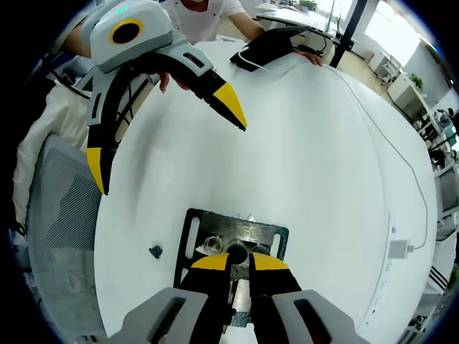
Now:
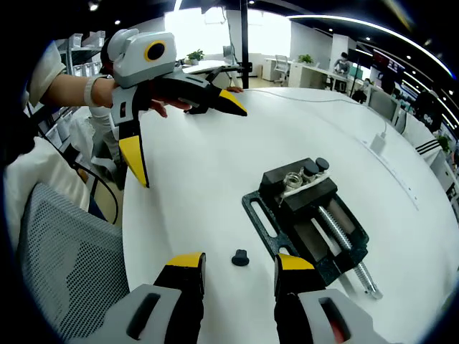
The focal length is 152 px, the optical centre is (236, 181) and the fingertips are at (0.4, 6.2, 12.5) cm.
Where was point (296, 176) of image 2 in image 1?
[221, 241]
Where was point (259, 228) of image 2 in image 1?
[182, 243]
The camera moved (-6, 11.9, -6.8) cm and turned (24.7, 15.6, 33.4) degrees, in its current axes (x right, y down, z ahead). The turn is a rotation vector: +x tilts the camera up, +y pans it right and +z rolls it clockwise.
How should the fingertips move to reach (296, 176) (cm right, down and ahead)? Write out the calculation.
In image 1: (221, 241)
Lens distortion: small
Without the rotation = (221, 241) rotated by (-24.7, -15.6, -33.4) degrees = (241, 352)
Parallax in y = 352 − 176 = 176 px
Pixels from centre = 352 − 181 = 171 px
Depth = (focal length × move down − pixels from centre × move ahead) ÷ parallax = (152 × 11.9 − 171 × (-6.8)) ÷ 176 = (1808.8 − (-1162.8)) ÷ 176 = 2971.6 ÷ 176 = 16.9 cm
Right of the camera ≈ 7.1 cm
Down from the camera ≈ -0.5 cm
From the fingertips = (right, down, depth) − fingertips = (7.1, -0.5, 16.9) − (0.4, 6.2, 12.5) = (6.7, -6.7, 4.4) cm
Between the fingers? no
